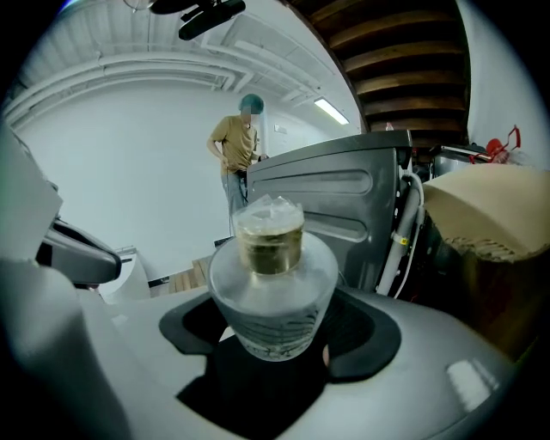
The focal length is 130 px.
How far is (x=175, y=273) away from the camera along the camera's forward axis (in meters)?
1.372

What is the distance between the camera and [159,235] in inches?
49.07

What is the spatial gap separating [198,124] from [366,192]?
1973 mm

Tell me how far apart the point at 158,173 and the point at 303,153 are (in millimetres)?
1678

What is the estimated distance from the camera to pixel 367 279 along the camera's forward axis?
8.76 inches

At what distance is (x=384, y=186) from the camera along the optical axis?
178mm

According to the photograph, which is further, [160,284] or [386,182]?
[160,284]

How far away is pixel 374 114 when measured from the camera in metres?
1.093

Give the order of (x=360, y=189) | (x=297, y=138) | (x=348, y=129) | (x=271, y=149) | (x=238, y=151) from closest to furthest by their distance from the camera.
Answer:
(x=360, y=189), (x=238, y=151), (x=271, y=149), (x=297, y=138), (x=348, y=129)

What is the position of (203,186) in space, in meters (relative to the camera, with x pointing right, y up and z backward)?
(-0.914, 0.396, -1.522)

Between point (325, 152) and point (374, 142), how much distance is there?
10.1 cm

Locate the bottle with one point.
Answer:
(271, 284)

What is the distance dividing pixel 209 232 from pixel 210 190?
0.567 meters

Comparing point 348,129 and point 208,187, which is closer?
point 208,187

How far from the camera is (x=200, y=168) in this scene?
146.3cm

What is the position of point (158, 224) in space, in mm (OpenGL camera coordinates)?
(-1367, -83, -1230)

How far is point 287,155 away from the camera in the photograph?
33.6 cm

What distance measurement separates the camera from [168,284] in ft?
3.823
